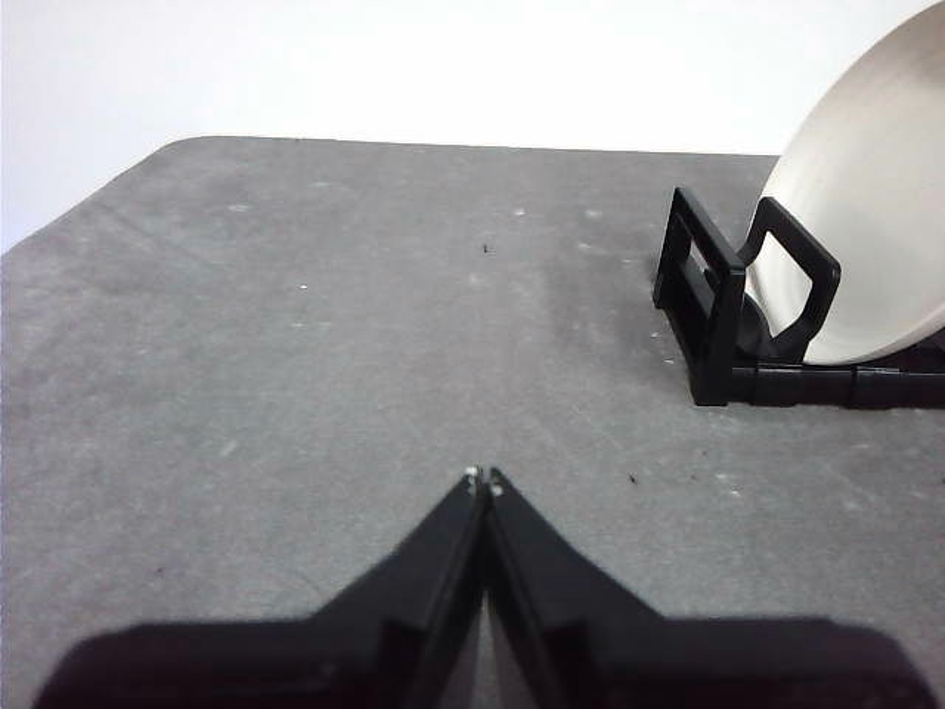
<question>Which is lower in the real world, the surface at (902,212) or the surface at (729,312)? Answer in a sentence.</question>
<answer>The surface at (729,312) is lower.</answer>
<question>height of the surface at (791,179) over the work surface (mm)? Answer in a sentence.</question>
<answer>It's 79 millimetres up.</answer>
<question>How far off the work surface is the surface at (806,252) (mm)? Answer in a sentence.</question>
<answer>Its height is 71 millimetres.</answer>
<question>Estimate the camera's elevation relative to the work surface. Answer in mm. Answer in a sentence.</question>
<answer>It's 211 millimetres up.</answer>
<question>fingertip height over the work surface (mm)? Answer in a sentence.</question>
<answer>I'd estimate 117 millimetres.</answer>
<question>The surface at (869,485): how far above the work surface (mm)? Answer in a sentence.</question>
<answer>It's 0 millimetres up.</answer>
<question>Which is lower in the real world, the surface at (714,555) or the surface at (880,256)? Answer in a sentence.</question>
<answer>The surface at (714,555) is lower.</answer>
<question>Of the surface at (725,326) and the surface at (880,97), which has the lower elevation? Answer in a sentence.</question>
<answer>It's the surface at (725,326).</answer>
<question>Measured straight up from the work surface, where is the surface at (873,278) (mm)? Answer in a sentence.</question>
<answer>Its height is 55 millimetres.</answer>
